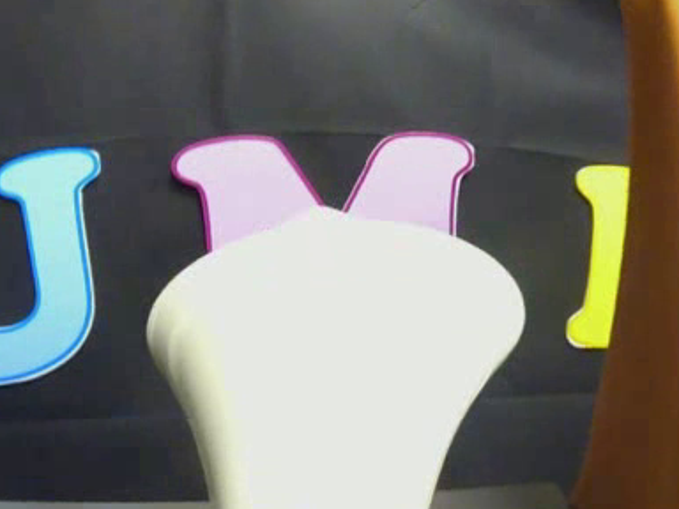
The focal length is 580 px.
Need depth of the white garment steamer located at (324, 476) from the camera.
[a] 4.1 inches
[b] 6.1 inches
[c] 9.0 inches
[d] 2.8 inches
Answer: a
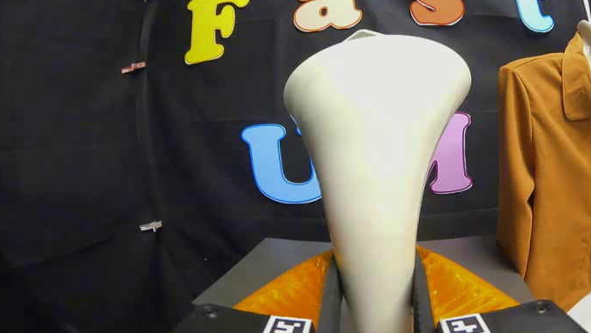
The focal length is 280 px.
Need depth of the spot at (151, 22) from the camera.
[a] 111.6 inches
[b] 66.2 inches
[c] 188.2 inches
[d] 39.2 inches
Answer: d
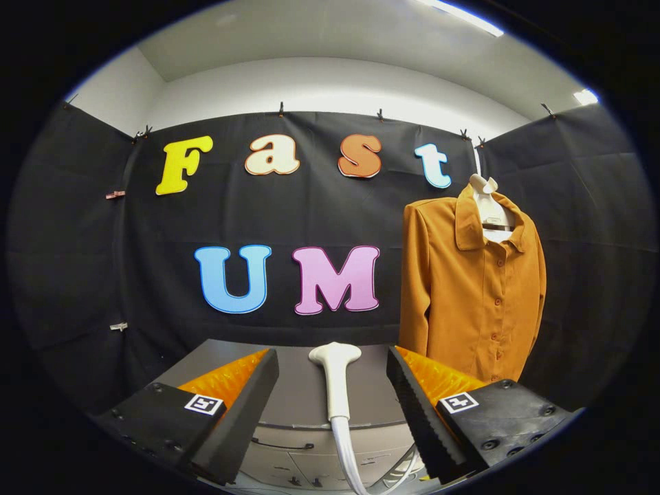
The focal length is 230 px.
Need depth of the grey cabinet located at (302, 392) from the camera.
[a] 52.3 inches
[b] 20.8 inches
[c] 33.0 inches
[d] 13.2 inches
Answer: d
